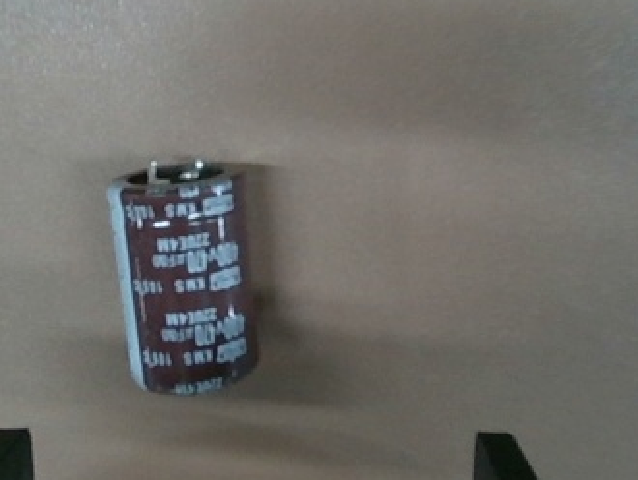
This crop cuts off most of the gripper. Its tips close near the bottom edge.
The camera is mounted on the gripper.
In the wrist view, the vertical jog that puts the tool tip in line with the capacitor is 43 millimeters up.
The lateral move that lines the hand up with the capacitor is 14 millimeters to the left.
